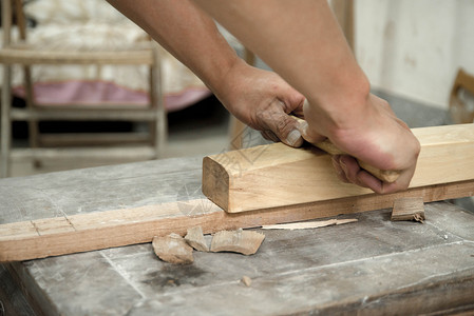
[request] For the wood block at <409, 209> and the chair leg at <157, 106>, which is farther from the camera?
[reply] chair leg
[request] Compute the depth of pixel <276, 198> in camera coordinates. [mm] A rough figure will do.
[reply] 1133
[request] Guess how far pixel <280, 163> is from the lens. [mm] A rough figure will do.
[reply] 1123
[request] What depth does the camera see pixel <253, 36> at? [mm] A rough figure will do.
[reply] 933
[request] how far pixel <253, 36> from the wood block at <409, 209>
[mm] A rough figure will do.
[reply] 368
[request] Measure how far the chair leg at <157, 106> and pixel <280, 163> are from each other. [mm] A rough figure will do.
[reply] 1155
